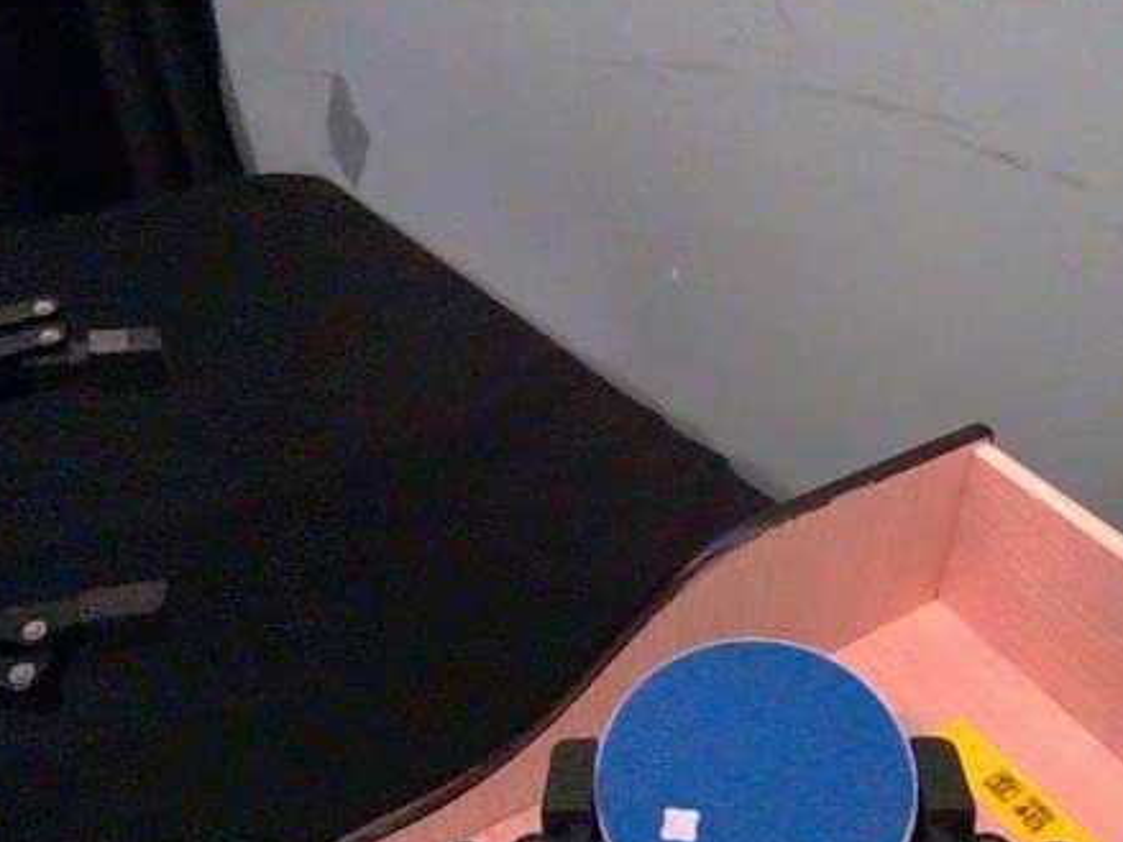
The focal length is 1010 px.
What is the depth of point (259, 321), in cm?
55.8
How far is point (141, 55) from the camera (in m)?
0.752
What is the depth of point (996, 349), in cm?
32.7
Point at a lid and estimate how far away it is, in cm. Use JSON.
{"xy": [758, 784], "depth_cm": 14.3}
